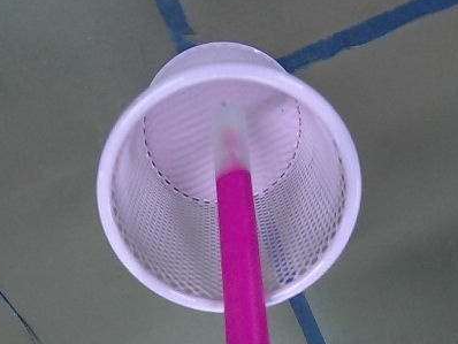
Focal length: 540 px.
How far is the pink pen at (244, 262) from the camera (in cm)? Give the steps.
Actual span ≈ 1.3 cm
Endpoints: (222, 265), (260, 261)
Span in the image = √((260 - 222)² + (265 - 261)²) = 38 px
Depth = focal length × actual span / span in the image = 540 × 1.3 / 38 = 18.5 cm
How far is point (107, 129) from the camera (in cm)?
26.9
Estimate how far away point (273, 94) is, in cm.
25.6
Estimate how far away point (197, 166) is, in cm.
27.2
